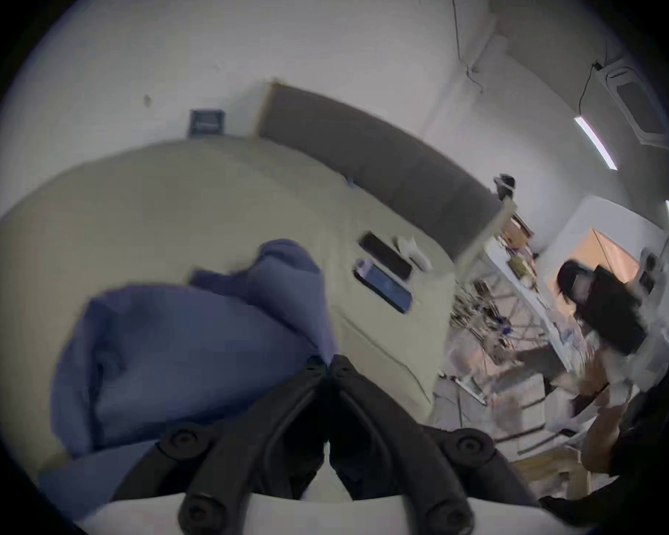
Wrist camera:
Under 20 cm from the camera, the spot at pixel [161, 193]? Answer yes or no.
no
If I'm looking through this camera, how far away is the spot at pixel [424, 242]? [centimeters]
64.6 cm
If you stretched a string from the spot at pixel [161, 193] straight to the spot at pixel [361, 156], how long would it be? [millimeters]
642 mm
